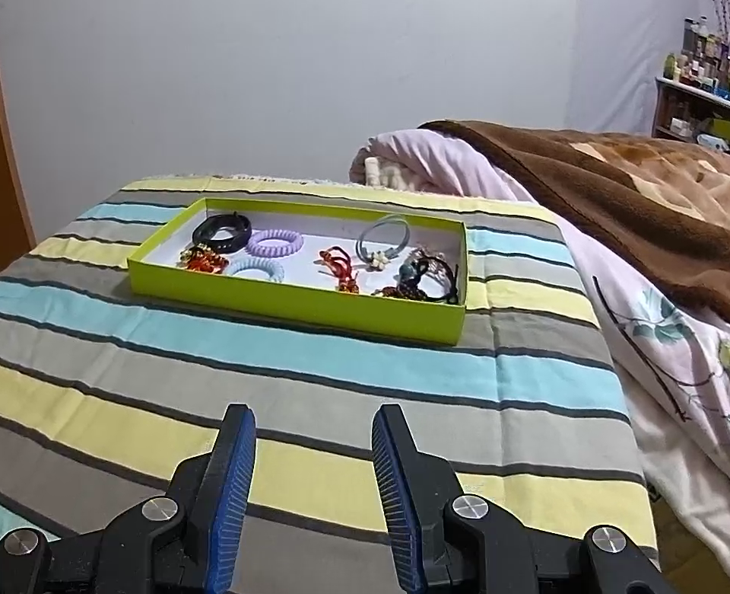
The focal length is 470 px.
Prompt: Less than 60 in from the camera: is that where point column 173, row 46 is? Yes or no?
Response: yes

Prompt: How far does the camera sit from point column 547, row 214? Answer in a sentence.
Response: The camera sees point column 547, row 214 at a depth of 557 mm.

